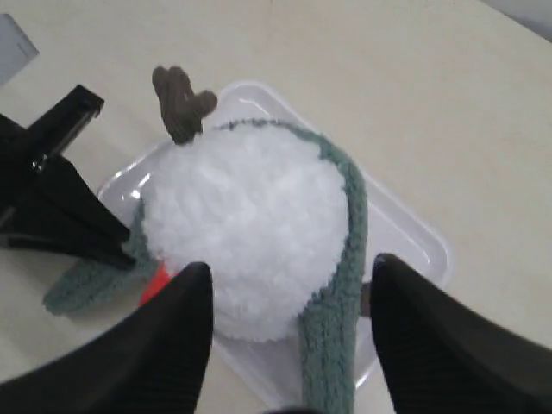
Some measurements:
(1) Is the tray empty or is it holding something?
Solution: Holding something
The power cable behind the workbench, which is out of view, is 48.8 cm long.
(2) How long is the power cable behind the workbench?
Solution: The power cable behind the workbench is 48.8 cm long.
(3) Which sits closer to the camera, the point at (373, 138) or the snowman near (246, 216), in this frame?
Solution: the snowman near (246, 216)
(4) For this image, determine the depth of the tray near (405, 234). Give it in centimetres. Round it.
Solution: 38 cm
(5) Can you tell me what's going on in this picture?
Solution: A fluffy white plush item with a green knitted strip and a brown branch-like piece rests on a pale tray on a light surface, with black gripper parts at the left and bottom of the view.
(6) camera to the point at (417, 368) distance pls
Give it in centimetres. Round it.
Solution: 9 cm
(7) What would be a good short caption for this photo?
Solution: A fluffy white plush with a green knitted strip on a pale tray.
